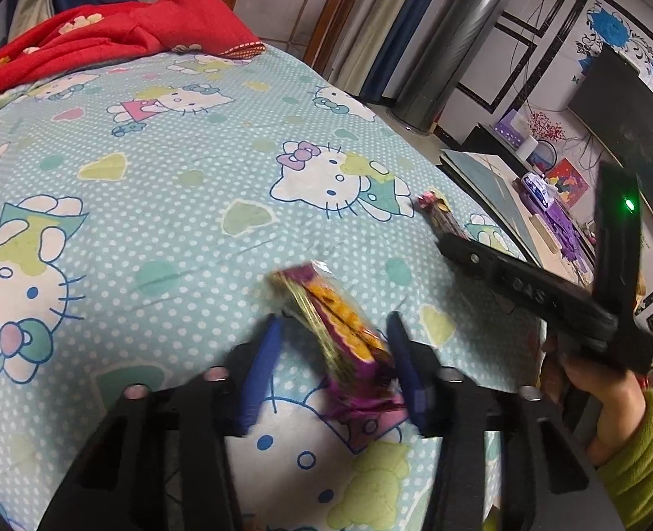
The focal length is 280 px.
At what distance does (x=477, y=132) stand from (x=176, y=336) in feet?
6.872

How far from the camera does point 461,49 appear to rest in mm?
1445

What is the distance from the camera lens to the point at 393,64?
163.1cm

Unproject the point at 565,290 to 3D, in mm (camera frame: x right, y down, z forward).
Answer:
(120, 13, 100)

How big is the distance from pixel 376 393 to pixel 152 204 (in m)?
0.148

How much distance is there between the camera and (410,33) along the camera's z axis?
4.643ft

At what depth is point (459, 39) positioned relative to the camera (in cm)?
138.6

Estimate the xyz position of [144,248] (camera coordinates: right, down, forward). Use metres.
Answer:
(-0.090, -0.008, 0.115)

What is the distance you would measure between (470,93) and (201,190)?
254.3cm

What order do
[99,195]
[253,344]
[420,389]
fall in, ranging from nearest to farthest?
[420,389] < [253,344] < [99,195]

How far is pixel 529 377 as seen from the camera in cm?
15.2

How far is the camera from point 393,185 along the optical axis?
0.234 m

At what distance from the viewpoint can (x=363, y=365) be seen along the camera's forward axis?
0.330 feet

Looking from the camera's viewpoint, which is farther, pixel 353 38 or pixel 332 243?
pixel 353 38

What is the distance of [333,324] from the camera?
0.108 metres

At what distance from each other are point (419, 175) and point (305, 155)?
126 mm

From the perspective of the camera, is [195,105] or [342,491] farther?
[195,105]

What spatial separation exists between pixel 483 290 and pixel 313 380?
155 millimetres

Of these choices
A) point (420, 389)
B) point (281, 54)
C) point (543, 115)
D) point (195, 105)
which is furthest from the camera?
point (543, 115)

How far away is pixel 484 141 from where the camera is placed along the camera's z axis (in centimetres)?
156.4

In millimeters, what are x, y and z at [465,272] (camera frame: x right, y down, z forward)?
(108, 6, 197)

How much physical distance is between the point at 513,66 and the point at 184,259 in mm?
2568

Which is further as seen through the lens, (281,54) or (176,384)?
(281,54)
